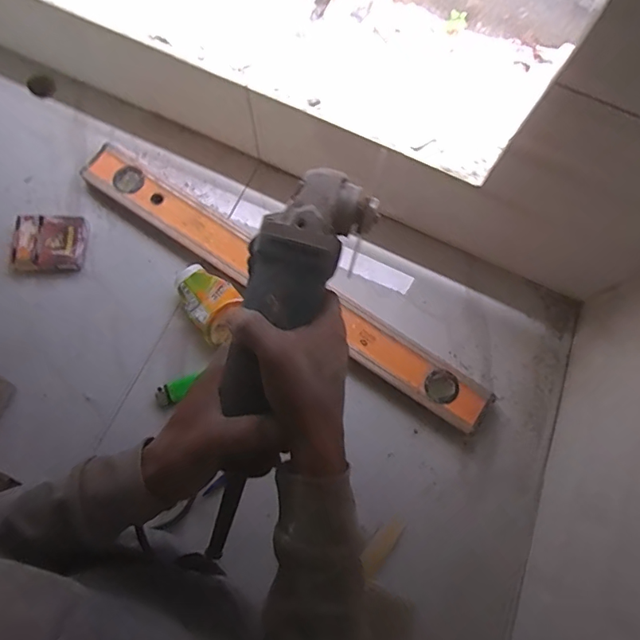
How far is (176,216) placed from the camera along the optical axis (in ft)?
2.049

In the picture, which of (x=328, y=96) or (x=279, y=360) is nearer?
(x=279, y=360)

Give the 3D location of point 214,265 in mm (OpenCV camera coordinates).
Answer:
(-134, -69, 614)

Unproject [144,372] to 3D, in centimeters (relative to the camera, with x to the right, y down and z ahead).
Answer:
(-21.7, 6.5, 59.7)

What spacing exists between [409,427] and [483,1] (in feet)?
5.604

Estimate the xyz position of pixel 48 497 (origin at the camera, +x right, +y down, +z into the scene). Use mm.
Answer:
(-198, 129, 352)

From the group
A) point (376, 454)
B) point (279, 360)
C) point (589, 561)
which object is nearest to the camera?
point (279, 360)

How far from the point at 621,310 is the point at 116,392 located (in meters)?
0.591

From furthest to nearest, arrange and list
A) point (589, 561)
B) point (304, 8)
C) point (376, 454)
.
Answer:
point (304, 8)
point (376, 454)
point (589, 561)

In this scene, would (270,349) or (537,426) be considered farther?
(537,426)

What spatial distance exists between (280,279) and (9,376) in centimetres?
45.8

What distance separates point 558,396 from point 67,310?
0.627m

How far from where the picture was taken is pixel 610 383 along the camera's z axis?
1.653ft

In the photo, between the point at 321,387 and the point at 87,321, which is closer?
the point at 321,387

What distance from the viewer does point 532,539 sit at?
53.6 centimetres

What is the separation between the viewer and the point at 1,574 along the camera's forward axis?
272mm

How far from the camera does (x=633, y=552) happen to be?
39.0 centimetres

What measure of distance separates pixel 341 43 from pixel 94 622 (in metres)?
2.021

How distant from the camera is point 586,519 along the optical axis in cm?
45.8

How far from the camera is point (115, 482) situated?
35.5 centimetres

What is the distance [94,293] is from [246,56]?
1692mm

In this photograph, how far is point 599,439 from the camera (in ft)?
1.595

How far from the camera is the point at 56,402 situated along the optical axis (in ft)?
1.921
